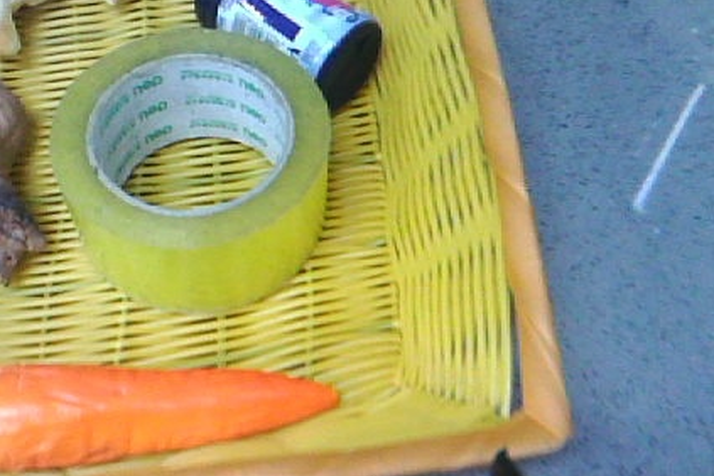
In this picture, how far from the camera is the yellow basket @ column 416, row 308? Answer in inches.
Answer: about 13.0 inches
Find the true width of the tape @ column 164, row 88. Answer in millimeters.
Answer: about 105 millimeters
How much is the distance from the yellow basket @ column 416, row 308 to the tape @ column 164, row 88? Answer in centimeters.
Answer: about 14.3 centimeters
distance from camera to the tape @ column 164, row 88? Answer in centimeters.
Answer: about 35.9 centimeters
